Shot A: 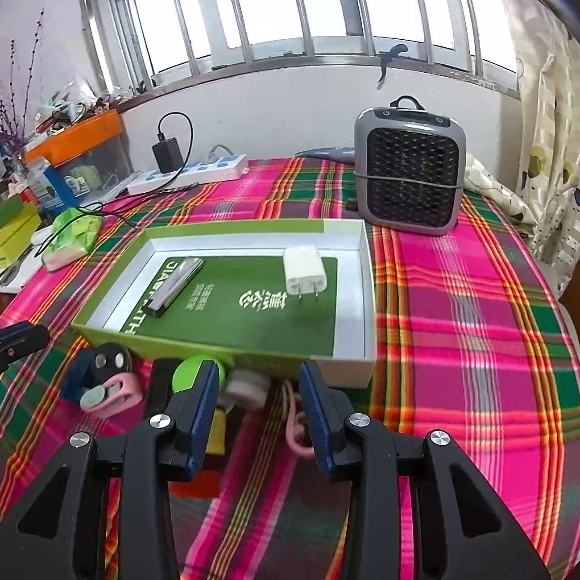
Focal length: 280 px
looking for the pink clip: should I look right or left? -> left
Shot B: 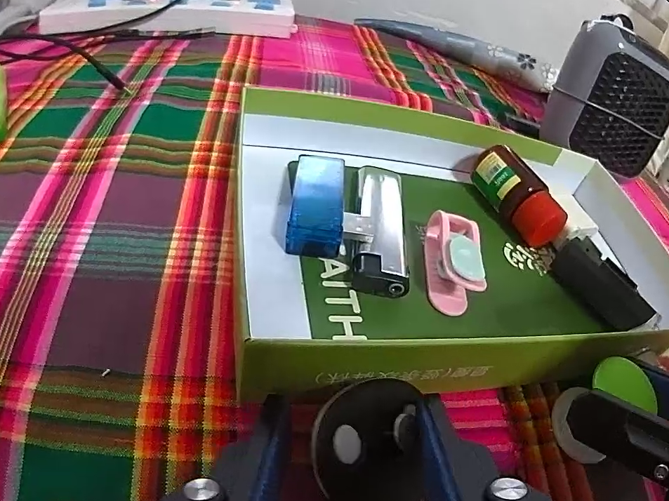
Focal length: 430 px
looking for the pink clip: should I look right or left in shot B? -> right
